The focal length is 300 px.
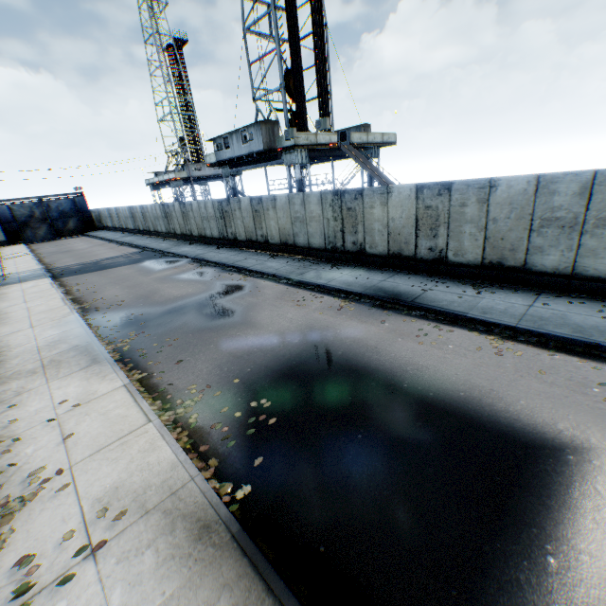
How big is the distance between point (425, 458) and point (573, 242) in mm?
8135

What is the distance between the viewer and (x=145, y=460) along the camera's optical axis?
5.11 metres

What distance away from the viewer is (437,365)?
691 cm

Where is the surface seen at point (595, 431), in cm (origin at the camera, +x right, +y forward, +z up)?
(471, 488, -207)

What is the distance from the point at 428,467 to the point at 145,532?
4.09 meters

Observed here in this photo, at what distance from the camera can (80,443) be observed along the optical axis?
566 cm

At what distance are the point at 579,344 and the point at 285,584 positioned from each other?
7731 mm

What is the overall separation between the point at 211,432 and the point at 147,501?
154 centimetres

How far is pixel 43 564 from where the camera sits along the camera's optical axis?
3.79m

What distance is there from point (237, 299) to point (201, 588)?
982 cm

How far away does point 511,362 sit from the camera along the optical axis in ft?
22.1

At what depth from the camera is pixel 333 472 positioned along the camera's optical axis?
473 centimetres

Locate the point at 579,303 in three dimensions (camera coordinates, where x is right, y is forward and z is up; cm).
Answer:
(766, 838, -1)

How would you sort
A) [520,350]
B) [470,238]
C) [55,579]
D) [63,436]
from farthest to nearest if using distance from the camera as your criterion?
[470,238] > [520,350] > [63,436] > [55,579]

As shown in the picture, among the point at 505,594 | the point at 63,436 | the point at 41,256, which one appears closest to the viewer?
the point at 505,594

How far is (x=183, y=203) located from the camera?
2598cm

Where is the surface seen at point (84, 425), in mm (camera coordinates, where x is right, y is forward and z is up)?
(-4395, 6102, -2469)

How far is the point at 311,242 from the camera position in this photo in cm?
1631

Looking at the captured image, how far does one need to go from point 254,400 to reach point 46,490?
358 cm

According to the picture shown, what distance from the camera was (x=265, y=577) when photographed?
3.41 metres

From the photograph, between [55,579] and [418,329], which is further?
[418,329]

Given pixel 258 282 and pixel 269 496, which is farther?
pixel 258 282

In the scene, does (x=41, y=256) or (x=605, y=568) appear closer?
(x=605, y=568)
